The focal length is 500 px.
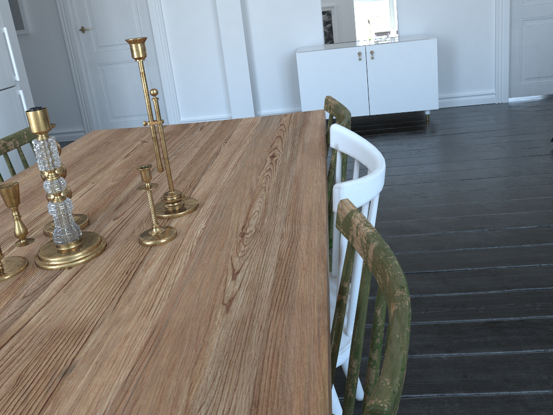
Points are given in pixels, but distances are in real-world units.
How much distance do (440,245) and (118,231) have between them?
1.67 m

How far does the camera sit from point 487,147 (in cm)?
362

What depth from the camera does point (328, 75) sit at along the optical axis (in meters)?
4.32

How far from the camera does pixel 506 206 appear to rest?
2.67 meters

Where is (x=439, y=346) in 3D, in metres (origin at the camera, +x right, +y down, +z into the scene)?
(0.55, 0.46, 1.75)

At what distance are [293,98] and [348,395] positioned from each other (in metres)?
4.35

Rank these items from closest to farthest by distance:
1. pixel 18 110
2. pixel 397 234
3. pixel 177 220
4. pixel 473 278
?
pixel 177 220
pixel 473 278
pixel 397 234
pixel 18 110

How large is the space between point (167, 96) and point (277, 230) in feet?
14.2

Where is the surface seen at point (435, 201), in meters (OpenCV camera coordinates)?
(0.90, -0.03, 2.84)

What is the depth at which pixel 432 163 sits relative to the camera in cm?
342

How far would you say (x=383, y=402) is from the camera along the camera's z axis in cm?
45

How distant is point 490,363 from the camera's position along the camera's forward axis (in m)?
1.65

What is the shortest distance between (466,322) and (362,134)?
2.67 m

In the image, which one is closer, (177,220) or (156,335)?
(156,335)

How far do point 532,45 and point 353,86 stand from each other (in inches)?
72.8

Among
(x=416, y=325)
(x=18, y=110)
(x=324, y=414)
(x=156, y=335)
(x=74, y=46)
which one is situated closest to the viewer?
(x=324, y=414)

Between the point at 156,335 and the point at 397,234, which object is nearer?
the point at 156,335

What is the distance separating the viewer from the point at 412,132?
13.7 ft

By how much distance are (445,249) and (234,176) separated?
132cm

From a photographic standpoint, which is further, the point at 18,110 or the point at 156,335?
the point at 18,110

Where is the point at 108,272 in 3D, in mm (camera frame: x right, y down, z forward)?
(-315, 120, 970)

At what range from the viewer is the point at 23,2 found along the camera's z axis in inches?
191

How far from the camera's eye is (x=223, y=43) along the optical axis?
4.64 metres
